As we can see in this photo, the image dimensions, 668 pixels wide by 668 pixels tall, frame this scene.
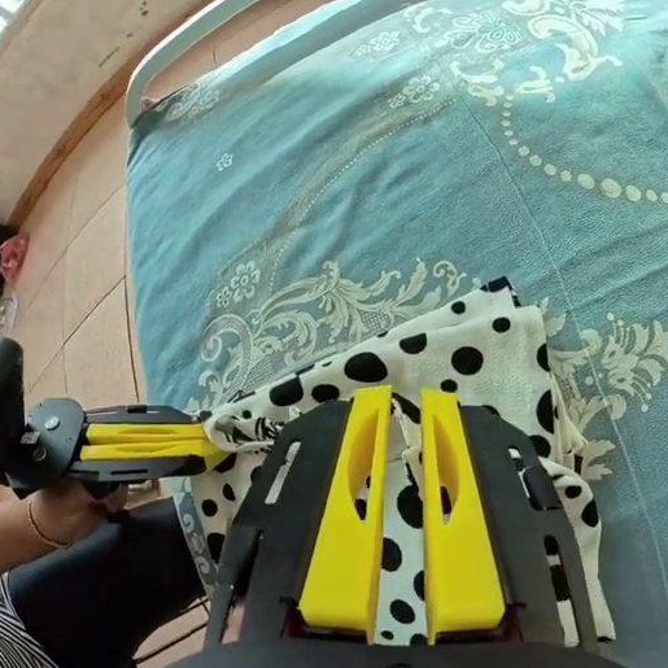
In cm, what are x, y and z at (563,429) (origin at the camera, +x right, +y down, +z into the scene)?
(14.7, 5.7, 19.7)

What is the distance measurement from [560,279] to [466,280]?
0.074 m

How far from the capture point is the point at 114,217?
169.2 centimetres

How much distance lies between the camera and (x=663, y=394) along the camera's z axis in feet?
0.616

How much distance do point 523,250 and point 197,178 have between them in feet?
1.274

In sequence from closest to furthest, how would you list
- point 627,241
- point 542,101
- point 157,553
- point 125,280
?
point 627,241 → point 542,101 → point 157,553 → point 125,280

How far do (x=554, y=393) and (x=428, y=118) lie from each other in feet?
0.919

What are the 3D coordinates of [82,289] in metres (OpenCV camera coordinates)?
(-1.318, -0.281, 1.704)

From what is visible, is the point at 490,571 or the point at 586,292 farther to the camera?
the point at 586,292

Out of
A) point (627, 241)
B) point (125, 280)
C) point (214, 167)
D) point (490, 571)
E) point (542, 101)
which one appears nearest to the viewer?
point (490, 571)

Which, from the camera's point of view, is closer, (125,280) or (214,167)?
(214,167)

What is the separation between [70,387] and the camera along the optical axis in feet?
5.244

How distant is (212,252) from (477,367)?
12.01 inches

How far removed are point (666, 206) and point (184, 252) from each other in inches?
18.92

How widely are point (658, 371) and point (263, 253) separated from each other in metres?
0.358

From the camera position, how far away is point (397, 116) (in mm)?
336

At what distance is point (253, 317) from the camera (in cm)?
35.2

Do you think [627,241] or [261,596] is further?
[627,241]

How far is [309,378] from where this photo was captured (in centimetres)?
27.8

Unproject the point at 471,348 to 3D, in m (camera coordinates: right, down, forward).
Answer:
(0.092, 0.008, 0.233)

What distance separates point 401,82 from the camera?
343 millimetres

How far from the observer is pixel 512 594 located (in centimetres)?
5.0

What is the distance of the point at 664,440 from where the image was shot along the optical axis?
0.591 ft
